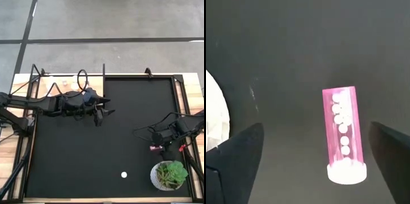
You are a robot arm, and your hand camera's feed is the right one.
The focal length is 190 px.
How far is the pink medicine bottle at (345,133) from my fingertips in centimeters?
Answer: 1.7 centimetres
